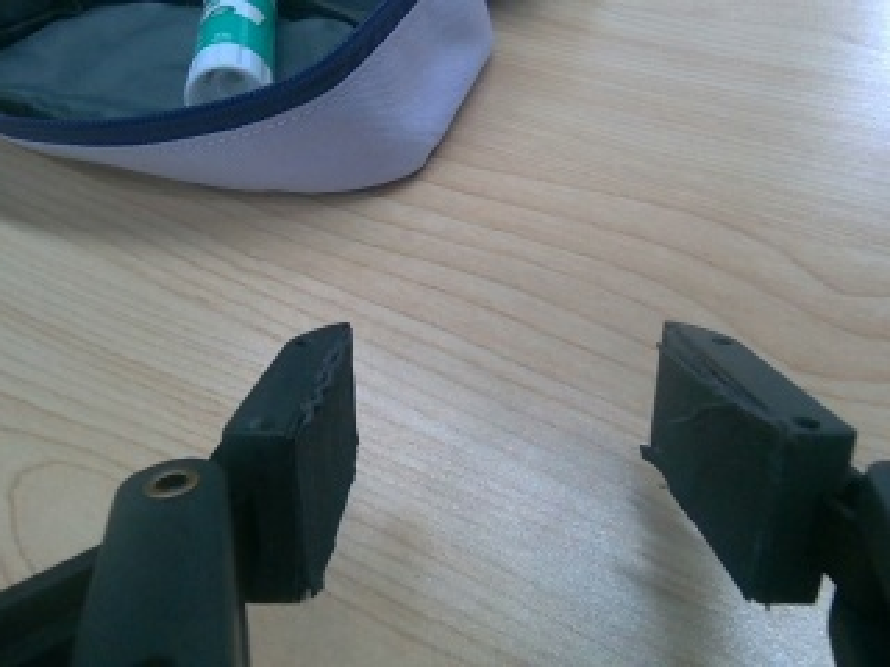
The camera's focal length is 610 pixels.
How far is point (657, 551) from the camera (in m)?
0.107
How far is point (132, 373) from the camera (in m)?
0.151
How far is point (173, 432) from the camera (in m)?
0.138
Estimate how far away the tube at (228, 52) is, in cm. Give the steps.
Actual size ≈ 2.3 cm
Endpoints: (196, 52), (273, 52)
Size in the image = 273 − 196 = 77 px
Depth = focal length × actual size / size in the image = 610 × 2.3 / 77 = 18.2 cm
